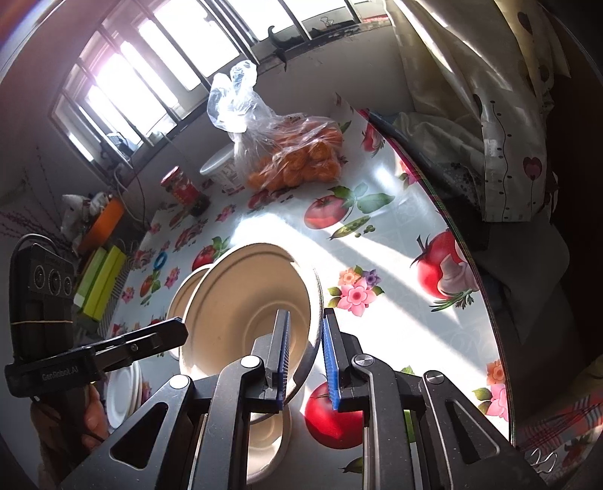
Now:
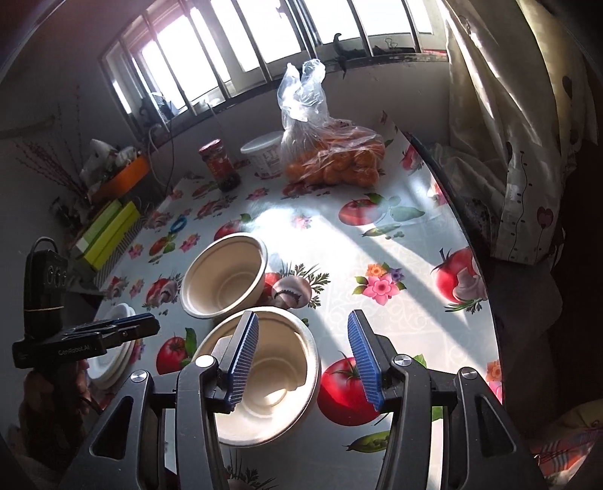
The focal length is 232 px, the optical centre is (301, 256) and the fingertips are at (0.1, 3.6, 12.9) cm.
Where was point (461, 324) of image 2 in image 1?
[452, 323]
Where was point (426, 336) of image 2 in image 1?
[412, 345]
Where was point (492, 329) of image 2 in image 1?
[488, 324]
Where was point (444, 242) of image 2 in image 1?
[421, 228]
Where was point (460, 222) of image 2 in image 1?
[436, 200]
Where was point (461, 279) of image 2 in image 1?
[445, 270]
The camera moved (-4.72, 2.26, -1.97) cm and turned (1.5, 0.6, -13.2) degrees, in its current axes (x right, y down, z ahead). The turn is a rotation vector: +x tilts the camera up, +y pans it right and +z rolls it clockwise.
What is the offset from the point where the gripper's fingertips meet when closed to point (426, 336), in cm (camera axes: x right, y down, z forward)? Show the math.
Match in image 1: (412, 345)
Lens distortion: too large to triangulate
Depth by eye ≈ 19.0 cm
Right of the camera ≈ 12.0 cm
Down from the camera ≈ 7.7 cm
From the fingertips = (right, down, depth) - fingertips = (12.0, 7.7, 19.0) - (0.1, 3.6, 12.9) = (11.9, 4.1, 6.1) cm
Between the fingers? no
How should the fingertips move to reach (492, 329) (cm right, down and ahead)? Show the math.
Match in image 1: (488, 324)
Lens distortion: too large to triangulate
Depth by eye ≈ 15.6 cm
Right of the camera ≈ 18.2 cm
Down from the camera ≈ 7.0 cm
From the fingertips = (right, down, depth) - fingertips = (18.2, 7.0, 15.6) - (0.1, 3.6, 12.9) = (18.1, 3.4, 2.7) cm
Between the fingers? no
